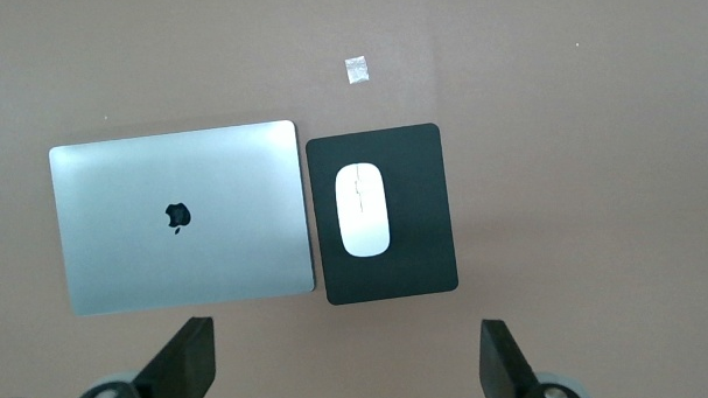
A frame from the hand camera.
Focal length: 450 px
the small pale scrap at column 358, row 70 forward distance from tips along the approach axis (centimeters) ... 38.9
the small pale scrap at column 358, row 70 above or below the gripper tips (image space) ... above
